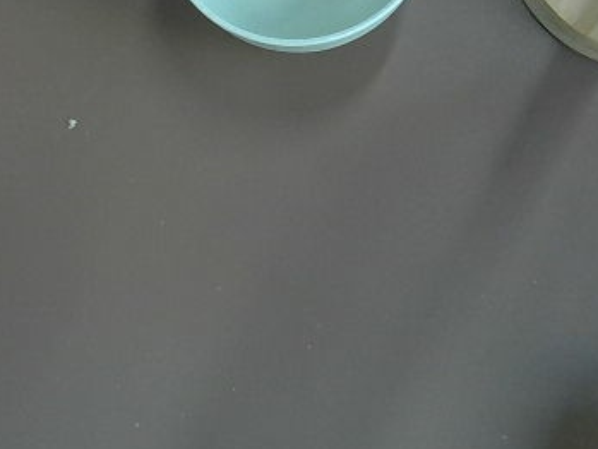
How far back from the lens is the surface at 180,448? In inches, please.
roughly 16.0 in
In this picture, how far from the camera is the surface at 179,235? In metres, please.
roughly 0.421 m
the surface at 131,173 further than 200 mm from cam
yes
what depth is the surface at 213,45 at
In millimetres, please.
roughly 434 mm
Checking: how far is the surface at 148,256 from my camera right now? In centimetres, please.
roughly 42.1 cm
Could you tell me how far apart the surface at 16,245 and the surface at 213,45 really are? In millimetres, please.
roughly 153 mm
